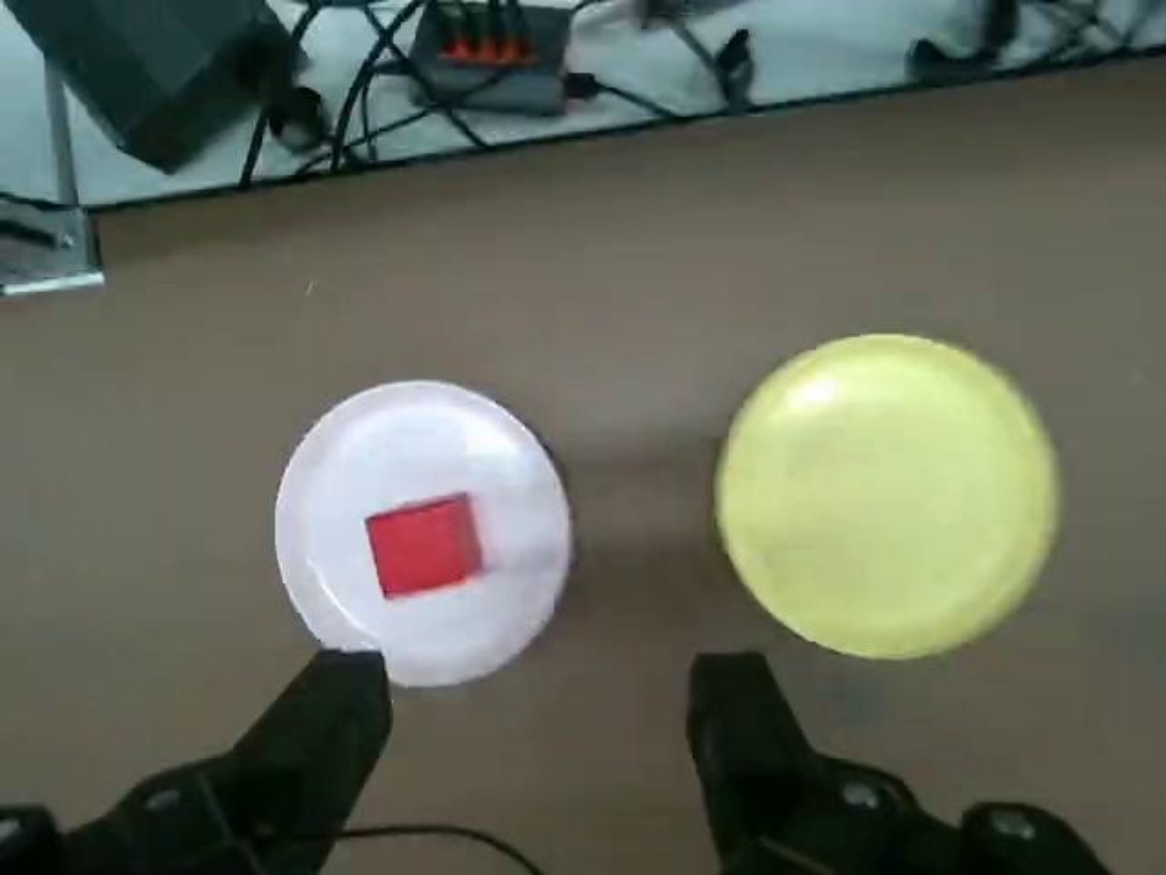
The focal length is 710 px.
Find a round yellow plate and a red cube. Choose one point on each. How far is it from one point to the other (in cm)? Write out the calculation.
Round yellow plate: pixel (888, 473), depth: about 40.2 cm
Red cube: pixel (423, 542), depth: about 38.6 cm
Difference across the image: about 26.4 cm
Depth difference = 40.2 - 38.6 = 1.6 cm
Total distance = sqrt(difference across the image^2 + depth difference^2) = sqrt(26.4^2 + 1.6^2) = 26.4 cm
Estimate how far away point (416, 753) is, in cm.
43.8
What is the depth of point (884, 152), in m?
0.41
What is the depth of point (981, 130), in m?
0.40
